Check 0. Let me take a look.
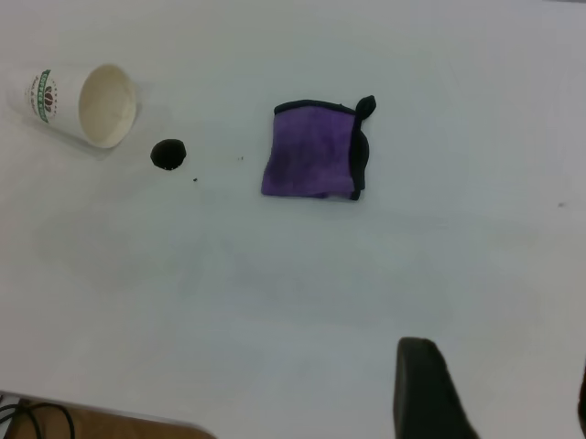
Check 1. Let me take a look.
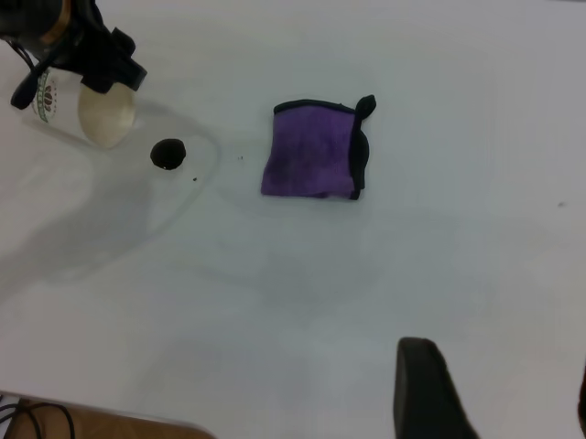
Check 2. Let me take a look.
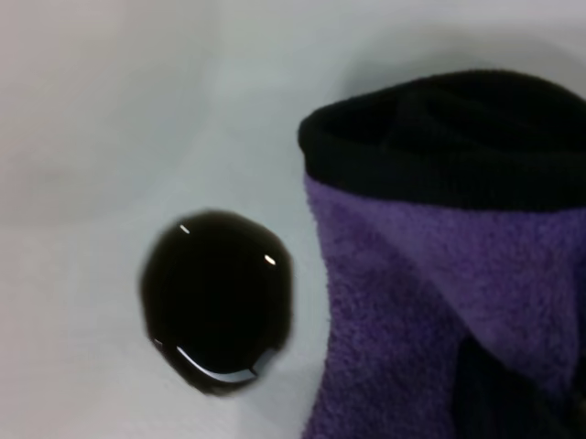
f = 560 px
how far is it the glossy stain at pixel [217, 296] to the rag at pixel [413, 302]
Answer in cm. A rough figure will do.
5

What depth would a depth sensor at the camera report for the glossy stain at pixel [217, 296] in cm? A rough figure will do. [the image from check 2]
14

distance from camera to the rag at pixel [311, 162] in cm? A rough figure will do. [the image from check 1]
58

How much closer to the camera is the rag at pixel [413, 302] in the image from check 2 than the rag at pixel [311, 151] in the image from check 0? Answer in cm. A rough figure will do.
48

